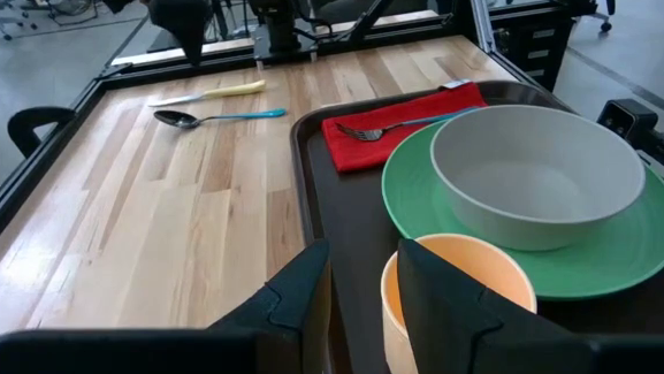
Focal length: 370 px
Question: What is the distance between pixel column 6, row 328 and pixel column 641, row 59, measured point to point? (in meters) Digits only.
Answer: 3.111

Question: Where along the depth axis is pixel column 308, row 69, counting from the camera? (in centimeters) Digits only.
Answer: 71.6

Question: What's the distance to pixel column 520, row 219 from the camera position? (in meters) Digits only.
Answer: 0.278

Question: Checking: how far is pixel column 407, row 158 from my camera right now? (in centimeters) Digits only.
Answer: 41.8

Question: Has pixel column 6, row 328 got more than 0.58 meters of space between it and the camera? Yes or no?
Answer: No

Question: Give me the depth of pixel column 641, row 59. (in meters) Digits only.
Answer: 2.299

